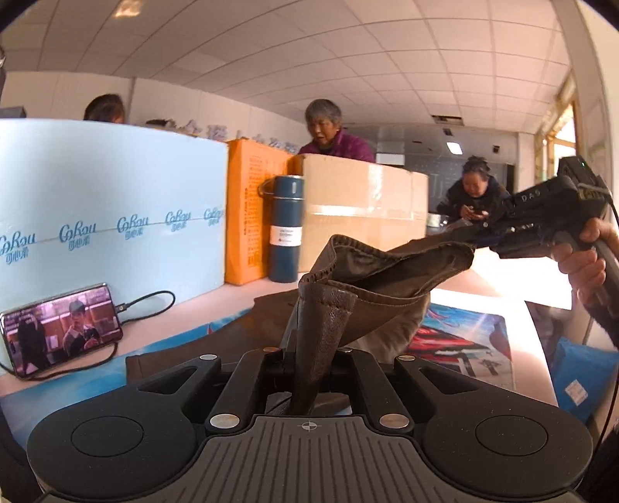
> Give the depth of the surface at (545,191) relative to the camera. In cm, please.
Roughly 19.4 centimeters
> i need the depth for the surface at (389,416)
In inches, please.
Roughly 2.4 inches
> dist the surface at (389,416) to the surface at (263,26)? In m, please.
Roughly 3.172 meters
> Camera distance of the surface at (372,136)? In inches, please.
Roughly 225.6 inches
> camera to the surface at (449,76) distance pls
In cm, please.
Roughly 271.5 centimeters
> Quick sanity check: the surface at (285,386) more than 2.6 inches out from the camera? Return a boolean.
True
